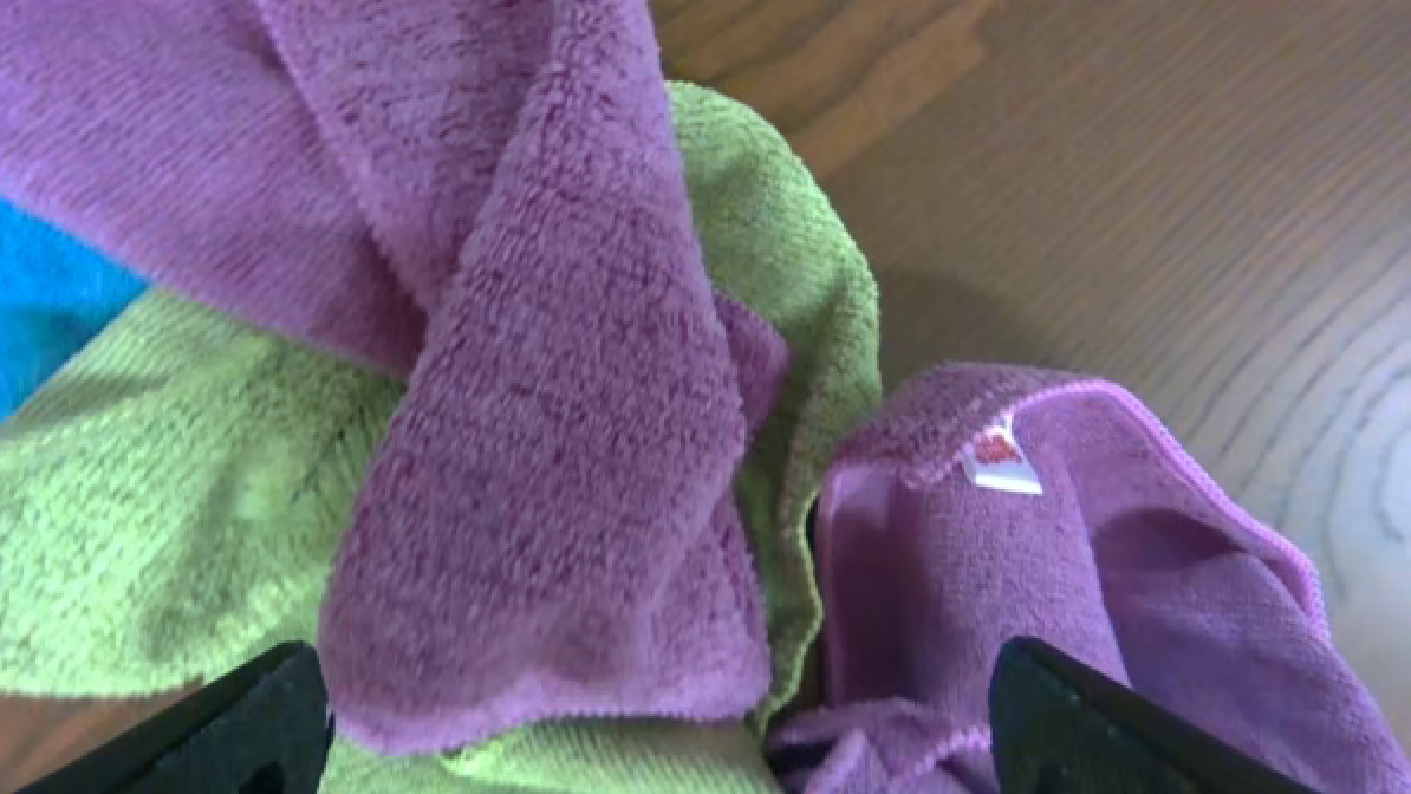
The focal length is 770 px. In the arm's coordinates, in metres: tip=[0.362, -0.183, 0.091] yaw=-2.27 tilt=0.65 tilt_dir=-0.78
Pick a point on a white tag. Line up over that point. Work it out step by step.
White tag: at (993, 459)
Where the gripper would land: (633, 671)
Offset right in the picture ≈ 0.080 m
Offset up in the picture ≈ 0.042 m
Picture right, in the arm's axes = (cos(yaw), sin(yaw)) = (cos(-2.27), sin(-2.27)) = (-0.644, -0.765)
Picture up, in the arm's axes = (-sin(yaw), cos(yaw)) = (0.765, -0.644)
Move = offset right × picture right + offset up × picture up = 0.080 × (-0.644, -0.765) + 0.042 × (0.765, -0.644) = (-0.019, -0.088) m
Goal = tip + move = (0.362, -0.183) + (-0.019, -0.088) = (0.343, -0.271) m
Distance to move = √((-0.019)² + (-0.088)²) = 0.090 m
Lined up already (within 0.02 m)? 0.090 ≥ 0.02, so no
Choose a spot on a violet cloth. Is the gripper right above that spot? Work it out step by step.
Violet cloth: at (1123, 568)
Where the gripper would land: (633, 671)
Offset right in the picture ≈ 0.125 m
Offset up in the picture ≈ 0.020 m
Picture right, in the arm's axes = (cos(yaw), sin(yaw)) = (cos(-2.27), sin(-2.27)) = (-0.644, -0.765)
Picture up, in the arm's axes = (-sin(yaw), cos(yaw)) = (0.765, -0.644)
Move = offset right × picture right + offset up × picture up = 0.125 × (-0.644, -0.765) + 0.020 × (0.765, -0.644) = (-0.065, -0.109) m
Goal = tip + move = (0.362, -0.183) + (-0.065, -0.109) = (0.297, -0.292) m
Distance to move = √((-0.065)² + (-0.109)²) = 0.127 m
Lined up (within 0.02 m)? 0.127 ≥ 0.02, so no
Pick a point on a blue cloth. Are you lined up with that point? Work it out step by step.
Blue cloth: at (10, 294)
Where the gripper would land: (633, 671)
Offset right in the picture ≈ -0.130 m
Offset up in the picture ≈ 0.074 m
Picture right, in the arm's axes = (cos(yaw), sin(yaw)) = (cos(-2.27), sin(-2.27)) = (-0.644, -0.765)
Picture up, in the arm's axes = (-sin(yaw), cos(yaw)) = (0.765, -0.644)
Move = offset right × picture right + offset up × picture up = -0.130 × (-0.644, -0.765) + 0.074 × (0.765, -0.644) = (0.140, 0.052) m
Goal = tip + move = (0.362, -0.183) + (0.140, 0.052) = (0.502, -0.131) m
Distance to move = √(0.140² + 0.052²) = 0.149 m
Lined up (within 0.02 m)? 0.149 ≥ 0.02, so no
